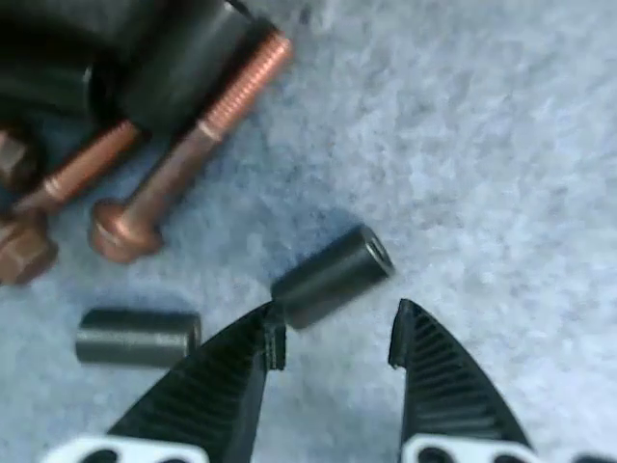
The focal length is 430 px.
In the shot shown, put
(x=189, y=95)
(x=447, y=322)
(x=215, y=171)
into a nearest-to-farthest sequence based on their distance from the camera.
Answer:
(x=189, y=95) < (x=215, y=171) < (x=447, y=322)

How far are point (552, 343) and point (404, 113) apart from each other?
9.9cm

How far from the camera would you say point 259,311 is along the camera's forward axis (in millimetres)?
123

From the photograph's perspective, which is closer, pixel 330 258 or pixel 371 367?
pixel 330 258

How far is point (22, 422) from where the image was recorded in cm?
16.5

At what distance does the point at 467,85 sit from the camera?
0.112 m

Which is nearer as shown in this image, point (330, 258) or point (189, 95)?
point (189, 95)

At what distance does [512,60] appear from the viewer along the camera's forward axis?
0.360ft

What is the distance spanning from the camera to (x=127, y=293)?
14.0cm

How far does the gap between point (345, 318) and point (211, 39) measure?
3.66 inches

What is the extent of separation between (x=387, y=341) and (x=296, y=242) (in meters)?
0.050

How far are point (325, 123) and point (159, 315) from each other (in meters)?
0.078

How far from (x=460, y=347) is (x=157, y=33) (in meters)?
0.100

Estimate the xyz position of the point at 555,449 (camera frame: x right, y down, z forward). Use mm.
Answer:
(97, 89, 179)

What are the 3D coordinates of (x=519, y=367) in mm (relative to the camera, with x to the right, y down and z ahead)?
(72, 49, 157)

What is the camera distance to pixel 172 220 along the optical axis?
12.9 centimetres

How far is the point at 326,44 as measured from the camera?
108 millimetres

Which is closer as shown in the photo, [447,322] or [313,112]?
[313,112]

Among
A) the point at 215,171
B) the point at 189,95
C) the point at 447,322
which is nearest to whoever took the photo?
the point at 189,95

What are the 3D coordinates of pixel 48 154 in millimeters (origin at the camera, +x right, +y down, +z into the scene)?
(-74, -21, 120)

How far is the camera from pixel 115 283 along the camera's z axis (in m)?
0.138

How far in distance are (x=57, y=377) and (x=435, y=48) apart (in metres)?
0.163

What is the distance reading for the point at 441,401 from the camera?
88 mm
